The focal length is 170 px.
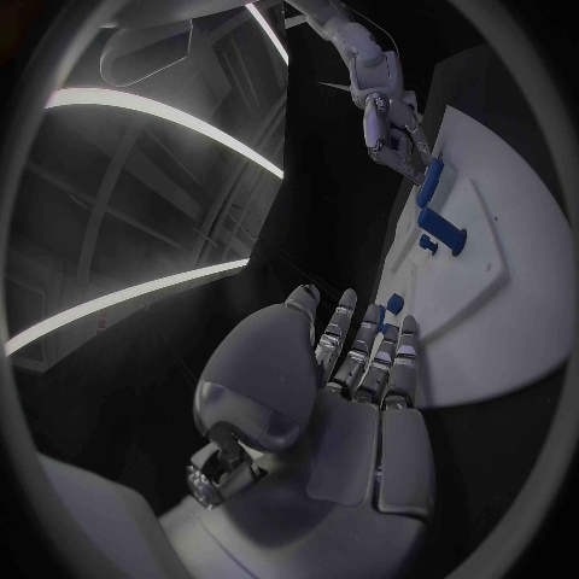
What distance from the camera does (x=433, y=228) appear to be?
0.091 meters

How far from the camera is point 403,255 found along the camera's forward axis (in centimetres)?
22.9

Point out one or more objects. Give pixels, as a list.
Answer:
- small blue peg [393, 300]
